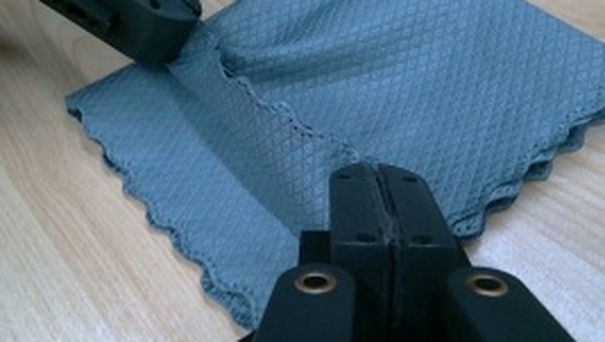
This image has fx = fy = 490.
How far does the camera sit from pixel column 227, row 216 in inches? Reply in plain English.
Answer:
The image puts pixel column 227, row 216 at a depth of 4.8 in.
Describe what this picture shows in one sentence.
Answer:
A black gripper reaches over a partly folded grey-blue cloth with wavy edges on a light wooden surface, with another black device touching the cloth at the upper left.
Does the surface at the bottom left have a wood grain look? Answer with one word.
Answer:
Yes
